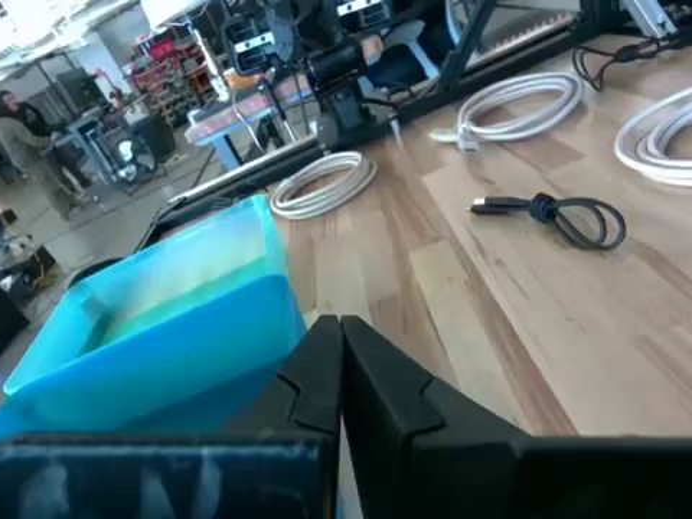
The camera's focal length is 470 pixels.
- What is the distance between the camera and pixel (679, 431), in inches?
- 8.7 in.
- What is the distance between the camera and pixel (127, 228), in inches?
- 153.9 in.
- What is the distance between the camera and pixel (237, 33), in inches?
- 20.5 in.
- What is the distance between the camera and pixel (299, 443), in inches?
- 1.4 in.
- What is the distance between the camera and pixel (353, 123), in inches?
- 28.1 in.
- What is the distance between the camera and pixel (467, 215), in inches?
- 17.3 in.
